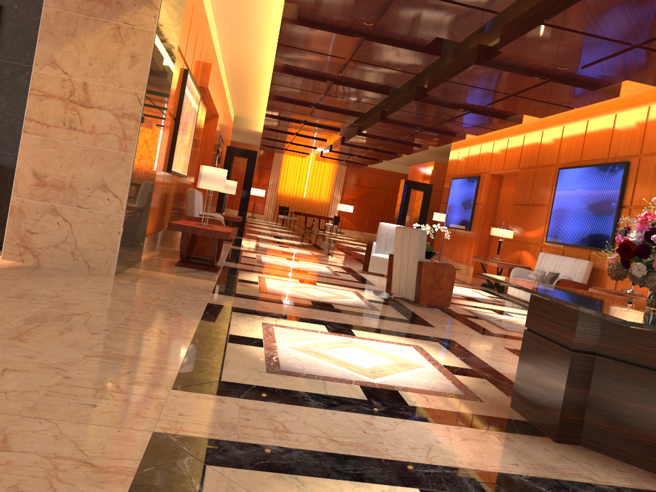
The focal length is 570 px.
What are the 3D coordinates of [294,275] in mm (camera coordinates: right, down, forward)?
(-483, 744, 8147)

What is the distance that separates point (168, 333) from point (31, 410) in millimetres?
1519

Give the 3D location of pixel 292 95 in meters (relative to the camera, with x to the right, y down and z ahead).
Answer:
(-0.76, -2.72, 12.09)

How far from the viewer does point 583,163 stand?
10220 millimetres

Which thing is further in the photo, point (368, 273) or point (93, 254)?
point (368, 273)

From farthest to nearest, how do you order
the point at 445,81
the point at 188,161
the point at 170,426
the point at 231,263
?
the point at 188,161 > the point at 445,81 > the point at 231,263 > the point at 170,426

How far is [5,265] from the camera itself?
5.07m

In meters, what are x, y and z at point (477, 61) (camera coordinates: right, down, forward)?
(2.02, -2.18, 7.66)

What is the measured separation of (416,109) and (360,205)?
19305 mm

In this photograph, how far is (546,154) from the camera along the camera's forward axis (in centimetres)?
1152

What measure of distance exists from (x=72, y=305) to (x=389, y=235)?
7.21 meters

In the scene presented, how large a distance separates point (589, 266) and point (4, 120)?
845 cm

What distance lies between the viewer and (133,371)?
290 centimetres

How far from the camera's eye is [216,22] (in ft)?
35.7

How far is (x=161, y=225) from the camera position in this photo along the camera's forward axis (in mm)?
8285

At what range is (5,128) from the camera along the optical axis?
6255 mm

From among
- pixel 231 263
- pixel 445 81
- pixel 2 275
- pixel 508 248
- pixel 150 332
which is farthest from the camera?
pixel 508 248

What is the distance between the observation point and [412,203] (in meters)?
22.8

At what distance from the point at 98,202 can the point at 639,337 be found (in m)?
4.61

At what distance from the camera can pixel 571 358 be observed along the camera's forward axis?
9.66 ft

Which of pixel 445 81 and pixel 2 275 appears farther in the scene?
pixel 445 81

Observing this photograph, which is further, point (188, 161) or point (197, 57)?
point (188, 161)

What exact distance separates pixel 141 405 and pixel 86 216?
3.39 meters
